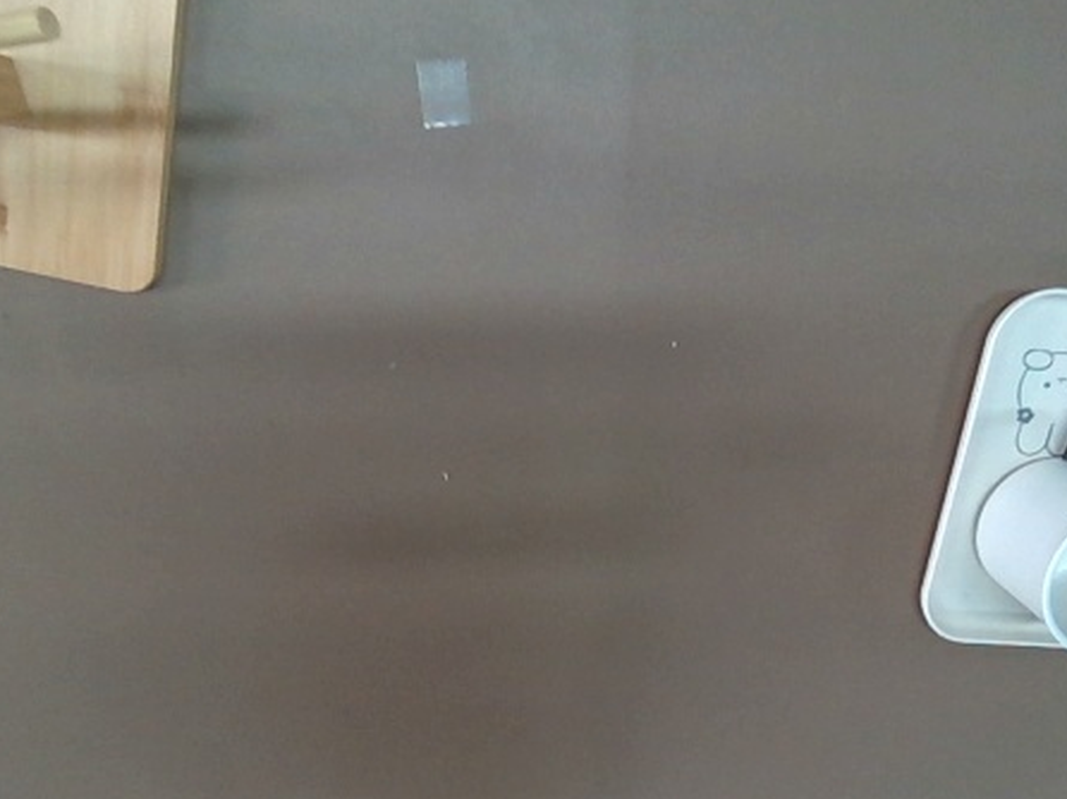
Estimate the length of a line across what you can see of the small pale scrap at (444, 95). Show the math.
Physical size ≈ 2.9 cm
Edge pixels: (440, 60), (448, 124)
Size in the image = sqrt((448 - 440)^2 + (124 - 60)^2) = 64 px
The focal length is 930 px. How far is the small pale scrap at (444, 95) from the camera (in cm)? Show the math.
Depth = focal length * physical size / size in the image = 930 * 2.9 / 64 = 42.1 cm
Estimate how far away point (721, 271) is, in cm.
49.5
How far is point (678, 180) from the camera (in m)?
0.476
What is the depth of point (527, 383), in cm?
50.8
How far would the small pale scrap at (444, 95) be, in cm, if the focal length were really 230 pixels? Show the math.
Depth = focal length * physical size / size in the image = 230 * 2.9 / 64 = 10.4 cm
